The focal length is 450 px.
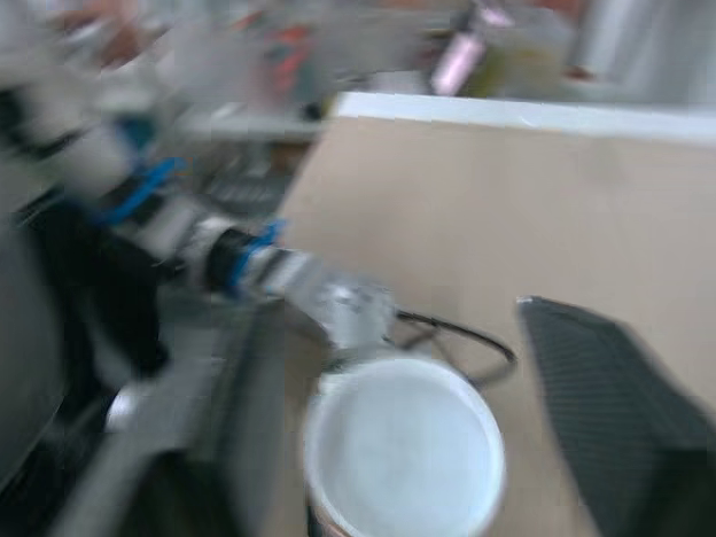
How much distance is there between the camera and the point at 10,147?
27.1 cm

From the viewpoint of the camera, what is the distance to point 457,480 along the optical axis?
0.459ft

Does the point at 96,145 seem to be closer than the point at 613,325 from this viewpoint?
No

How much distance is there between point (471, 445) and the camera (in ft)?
0.472

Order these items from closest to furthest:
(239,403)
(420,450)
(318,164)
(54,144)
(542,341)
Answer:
1. (239,403)
2. (542,341)
3. (420,450)
4. (54,144)
5. (318,164)

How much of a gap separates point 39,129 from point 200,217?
119 millimetres

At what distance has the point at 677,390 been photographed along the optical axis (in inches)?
2.56

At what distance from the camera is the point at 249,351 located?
0.238 feet

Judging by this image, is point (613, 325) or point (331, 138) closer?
point (613, 325)

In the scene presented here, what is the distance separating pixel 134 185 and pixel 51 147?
0.058 m

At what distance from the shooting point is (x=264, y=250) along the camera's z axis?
1.110ft

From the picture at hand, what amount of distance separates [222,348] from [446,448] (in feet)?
0.331

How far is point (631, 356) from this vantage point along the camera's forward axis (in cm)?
7.0

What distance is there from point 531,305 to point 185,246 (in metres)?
0.306

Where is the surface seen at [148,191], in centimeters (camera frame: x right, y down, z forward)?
(-15.7, -5.8, 33.5)

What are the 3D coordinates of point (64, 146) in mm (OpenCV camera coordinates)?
(-191, -80, 289)

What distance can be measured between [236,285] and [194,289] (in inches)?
1.89

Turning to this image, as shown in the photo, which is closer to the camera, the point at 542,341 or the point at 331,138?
the point at 542,341

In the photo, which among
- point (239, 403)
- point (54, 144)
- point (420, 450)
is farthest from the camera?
point (54, 144)

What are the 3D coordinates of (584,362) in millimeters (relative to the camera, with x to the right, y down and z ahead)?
(39, 16, 76)

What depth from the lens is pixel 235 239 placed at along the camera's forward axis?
34.8cm

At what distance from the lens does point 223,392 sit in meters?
0.064

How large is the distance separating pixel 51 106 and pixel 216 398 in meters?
0.303
